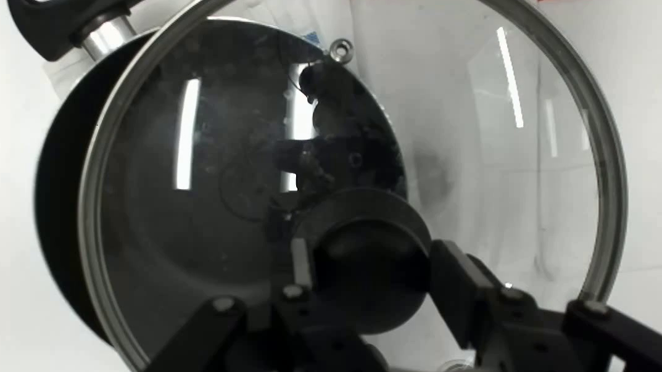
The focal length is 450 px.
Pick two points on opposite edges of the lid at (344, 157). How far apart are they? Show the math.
True span ≈ 23.9 cm
Endpoints: (81, 196), (611, 118)
Apparent span = √((611 - 81)² + (196 - 118)²) = 536 px
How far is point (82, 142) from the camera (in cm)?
28.0
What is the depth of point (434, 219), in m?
0.400
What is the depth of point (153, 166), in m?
0.213
